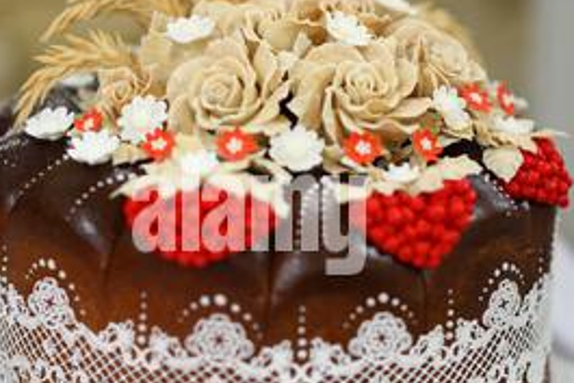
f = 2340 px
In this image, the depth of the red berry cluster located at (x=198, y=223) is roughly 111.2 cm.
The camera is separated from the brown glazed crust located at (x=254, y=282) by 111.7 cm.
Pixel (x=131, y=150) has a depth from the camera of 115.1 cm.
